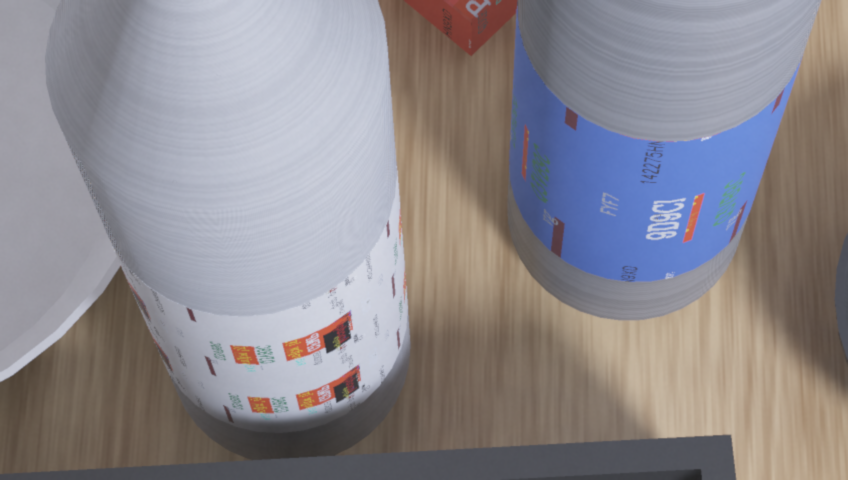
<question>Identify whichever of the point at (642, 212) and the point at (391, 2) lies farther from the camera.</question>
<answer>The point at (391, 2), by depth.</answer>
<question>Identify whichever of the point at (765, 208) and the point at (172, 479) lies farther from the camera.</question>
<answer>The point at (765, 208), by depth.</answer>
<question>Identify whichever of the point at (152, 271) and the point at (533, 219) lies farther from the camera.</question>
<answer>The point at (533, 219), by depth.</answer>
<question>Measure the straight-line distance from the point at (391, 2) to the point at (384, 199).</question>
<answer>Around 23.4 cm.</answer>
